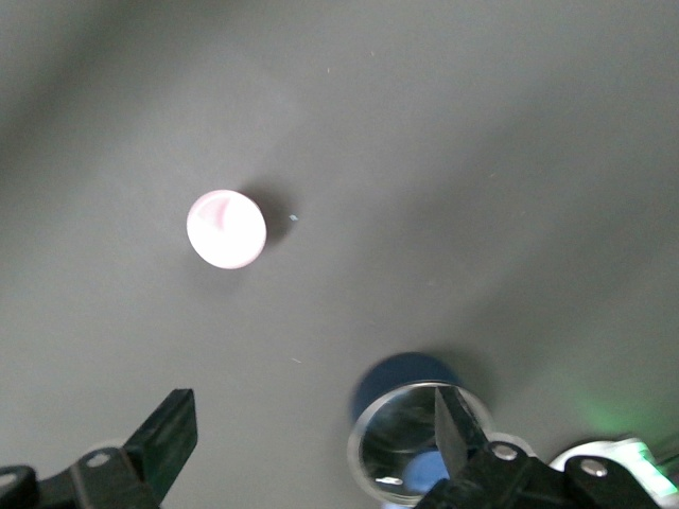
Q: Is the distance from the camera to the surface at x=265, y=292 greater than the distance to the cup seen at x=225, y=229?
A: Yes
